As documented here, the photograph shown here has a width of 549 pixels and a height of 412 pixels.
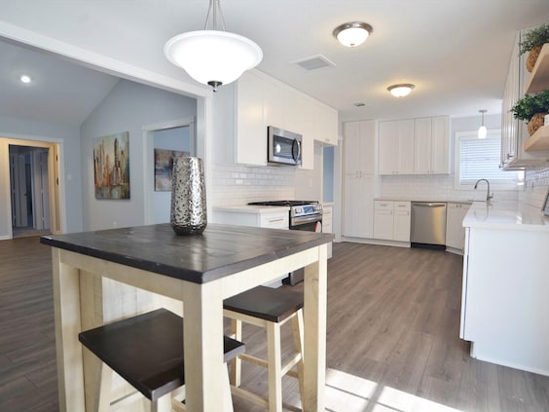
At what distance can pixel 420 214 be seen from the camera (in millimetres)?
5769

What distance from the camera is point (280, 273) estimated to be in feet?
3.72

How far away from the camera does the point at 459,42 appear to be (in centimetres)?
291

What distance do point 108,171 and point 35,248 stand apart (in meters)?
1.78

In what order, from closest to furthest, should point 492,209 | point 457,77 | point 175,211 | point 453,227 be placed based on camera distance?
point 175,211, point 492,209, point 457,77, point 453,227

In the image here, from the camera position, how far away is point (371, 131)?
20.5 feet

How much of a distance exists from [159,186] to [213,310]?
17.7ft

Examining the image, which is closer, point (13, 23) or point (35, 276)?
point (13, 23)

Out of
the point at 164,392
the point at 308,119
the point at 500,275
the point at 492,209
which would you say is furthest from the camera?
the point at 308,119

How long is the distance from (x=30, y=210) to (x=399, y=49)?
9.65m

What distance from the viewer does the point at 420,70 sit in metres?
3.65

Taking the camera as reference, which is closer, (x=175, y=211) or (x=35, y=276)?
(x=175, y=211)

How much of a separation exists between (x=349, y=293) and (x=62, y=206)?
588 centimetres

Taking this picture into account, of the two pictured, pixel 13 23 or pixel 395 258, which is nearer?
pixel 13 23

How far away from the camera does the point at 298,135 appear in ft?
14.2

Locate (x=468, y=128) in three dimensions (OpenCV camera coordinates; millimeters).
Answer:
(3513, -1409, 5877)

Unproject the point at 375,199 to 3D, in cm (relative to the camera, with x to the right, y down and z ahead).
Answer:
(193, -13, 622)

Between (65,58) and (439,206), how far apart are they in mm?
5556

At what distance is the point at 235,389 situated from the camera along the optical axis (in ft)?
4.86

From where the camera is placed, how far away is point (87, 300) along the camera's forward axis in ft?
4.49

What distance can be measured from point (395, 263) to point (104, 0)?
14.5 ft

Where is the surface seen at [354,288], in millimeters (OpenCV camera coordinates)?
(868, 894, 3507)

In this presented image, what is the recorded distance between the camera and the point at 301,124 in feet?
14.7
